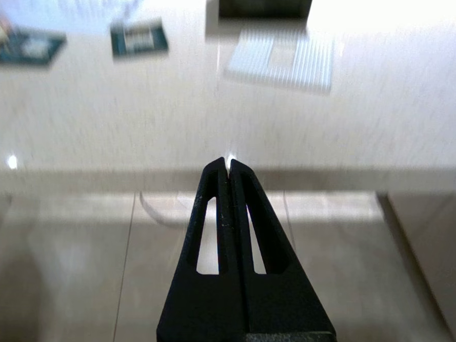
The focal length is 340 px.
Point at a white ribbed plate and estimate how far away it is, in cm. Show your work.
Position in the image: (306, 72)
Edges: (235, 50), (331, 64)
Size in the image = sqrt((331 - 235)^2 + (64 - 50)^2) = 97 px
Real size: about 12.1 cm
Distance from the camera = focal length * real size / size in the image = 340 * 12.1 / 97 = 42.4 cm
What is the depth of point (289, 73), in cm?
39.8
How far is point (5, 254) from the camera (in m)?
1.21
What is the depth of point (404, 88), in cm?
37.6
